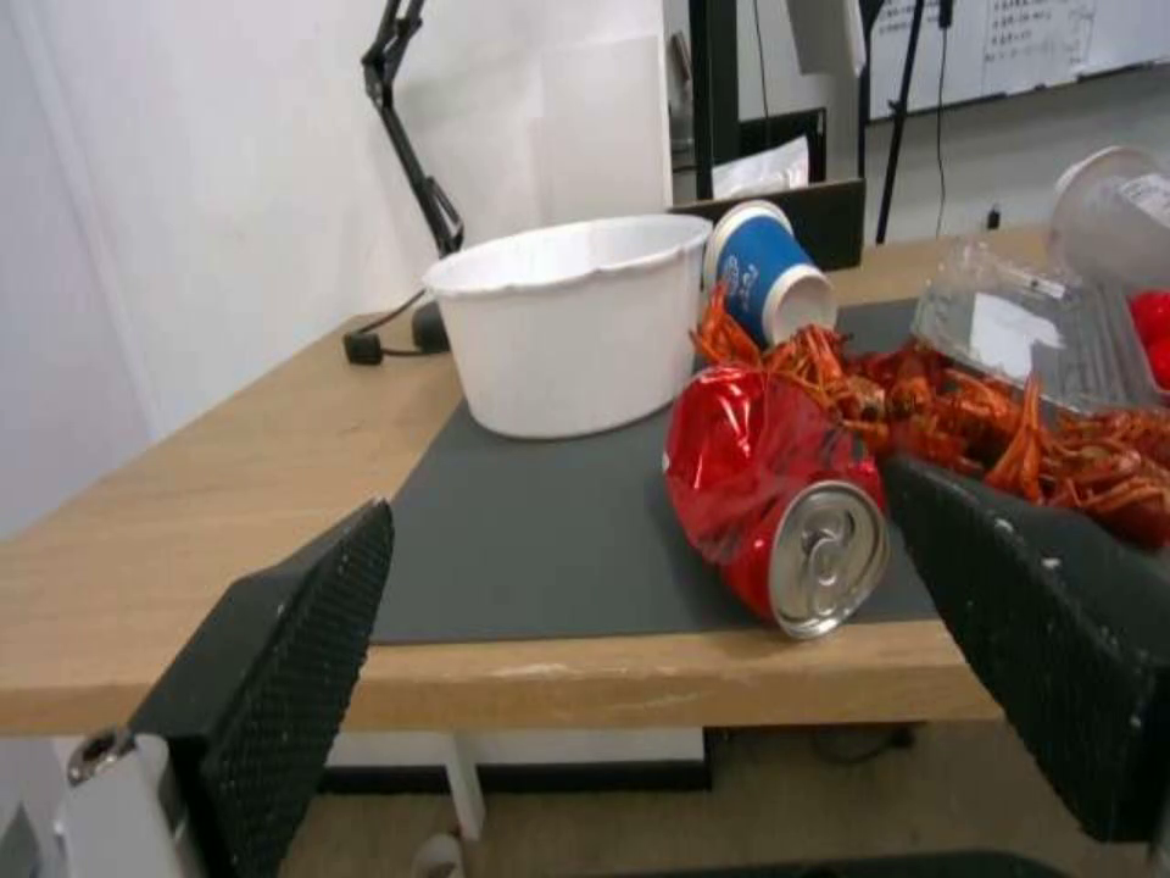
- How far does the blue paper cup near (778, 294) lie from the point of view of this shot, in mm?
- 460 millimetres
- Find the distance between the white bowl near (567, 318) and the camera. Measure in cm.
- 38.1 centimetres
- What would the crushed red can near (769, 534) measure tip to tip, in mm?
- 125 millimetres
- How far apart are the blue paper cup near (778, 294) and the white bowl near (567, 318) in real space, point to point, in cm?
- 18.1 centimetres
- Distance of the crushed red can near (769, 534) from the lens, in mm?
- 223 millimetres
